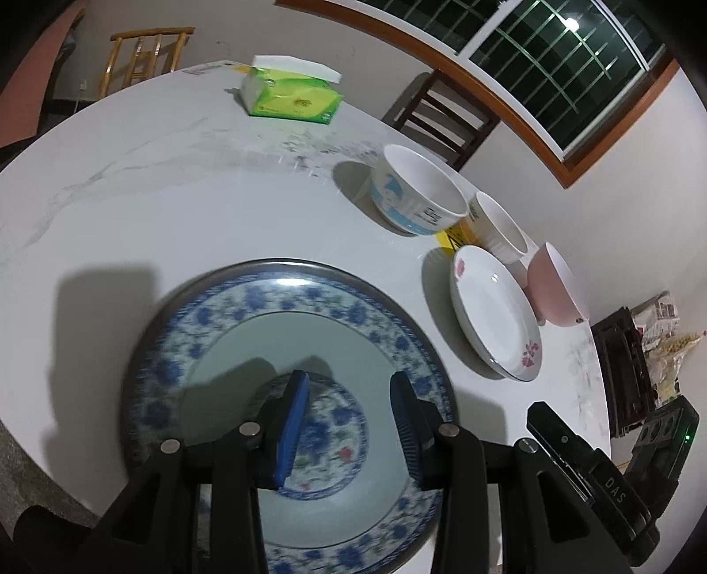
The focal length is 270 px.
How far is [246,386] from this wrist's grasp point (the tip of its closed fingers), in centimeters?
5.5

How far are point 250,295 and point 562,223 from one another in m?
1.58

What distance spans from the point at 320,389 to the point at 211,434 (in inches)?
2.71

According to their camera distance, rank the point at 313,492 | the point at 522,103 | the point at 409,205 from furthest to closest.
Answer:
the point at 522,103, the point at 409,205, the point at 313,492

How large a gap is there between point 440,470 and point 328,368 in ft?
0.35

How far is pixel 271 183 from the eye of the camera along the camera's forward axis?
235 mm

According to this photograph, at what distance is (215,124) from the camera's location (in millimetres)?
247

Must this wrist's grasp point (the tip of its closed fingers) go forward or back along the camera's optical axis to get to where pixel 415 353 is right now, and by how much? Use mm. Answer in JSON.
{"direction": "forward", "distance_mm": 52}

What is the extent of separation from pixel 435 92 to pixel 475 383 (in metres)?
1.06

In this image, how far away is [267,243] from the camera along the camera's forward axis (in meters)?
0.20

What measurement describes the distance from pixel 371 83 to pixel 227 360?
112.8 cm

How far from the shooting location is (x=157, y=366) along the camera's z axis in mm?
105

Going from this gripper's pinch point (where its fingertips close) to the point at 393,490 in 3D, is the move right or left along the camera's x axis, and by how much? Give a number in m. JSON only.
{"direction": "right", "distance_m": 0.029}

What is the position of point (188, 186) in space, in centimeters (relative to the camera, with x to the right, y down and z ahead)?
(-13.9, -10.3, 18.9)

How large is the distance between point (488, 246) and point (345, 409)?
0.28 meters

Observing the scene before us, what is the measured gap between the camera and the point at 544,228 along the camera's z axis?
113.3cm

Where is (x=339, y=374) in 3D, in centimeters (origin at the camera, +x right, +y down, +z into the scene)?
(-0.6, 4.3, 16.6)

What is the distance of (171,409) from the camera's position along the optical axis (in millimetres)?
103

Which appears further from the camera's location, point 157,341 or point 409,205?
point 409,205

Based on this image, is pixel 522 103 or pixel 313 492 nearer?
pixel 313 492

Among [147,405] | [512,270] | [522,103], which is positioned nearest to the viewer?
[147,405]

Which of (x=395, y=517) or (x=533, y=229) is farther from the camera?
(x=533, y=229)

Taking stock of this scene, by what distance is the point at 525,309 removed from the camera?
0.31 m

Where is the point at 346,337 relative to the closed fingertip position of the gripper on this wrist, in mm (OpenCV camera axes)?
(-1, -14, 47)

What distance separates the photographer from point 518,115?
0.76 metres

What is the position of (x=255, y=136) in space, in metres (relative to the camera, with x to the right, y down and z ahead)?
(-0.111, -0.202, 0.266)

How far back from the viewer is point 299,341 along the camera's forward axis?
162 mm
